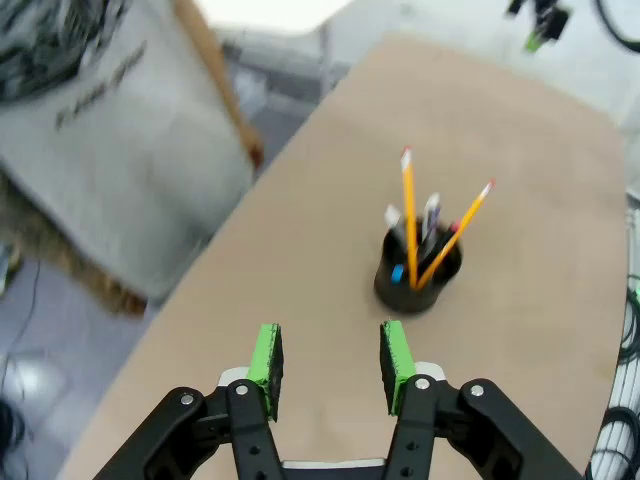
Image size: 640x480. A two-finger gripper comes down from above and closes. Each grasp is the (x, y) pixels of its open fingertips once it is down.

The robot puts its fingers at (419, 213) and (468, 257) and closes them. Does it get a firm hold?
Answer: Yes

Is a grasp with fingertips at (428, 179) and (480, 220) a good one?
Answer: No

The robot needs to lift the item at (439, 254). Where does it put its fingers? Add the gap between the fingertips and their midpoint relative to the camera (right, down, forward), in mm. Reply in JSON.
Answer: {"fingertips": [[377, 216], [463, 247]], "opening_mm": 90, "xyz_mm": [99, -13, 343]}

